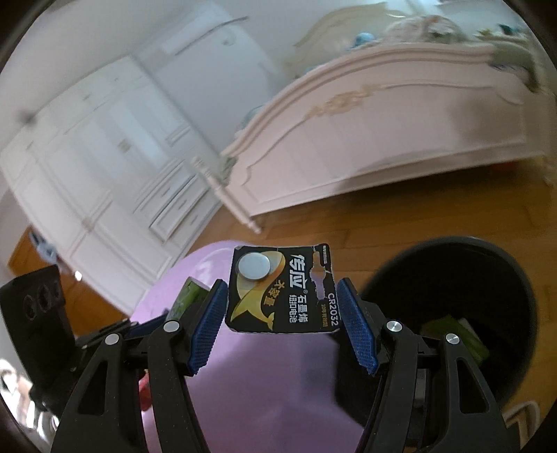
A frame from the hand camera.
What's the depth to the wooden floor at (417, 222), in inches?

Roughly 32.0 inches.

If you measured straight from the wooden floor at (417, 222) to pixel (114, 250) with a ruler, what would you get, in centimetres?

About 250.5 centimetres.

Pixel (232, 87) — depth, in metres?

2.400 metres or so.

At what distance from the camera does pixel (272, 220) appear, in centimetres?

Roughly 163.6 centimetres from the viewpoint.

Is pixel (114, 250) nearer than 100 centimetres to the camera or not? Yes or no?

No

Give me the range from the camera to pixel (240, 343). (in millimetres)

Pixel (240, 343) sits about 218 millimetres away.

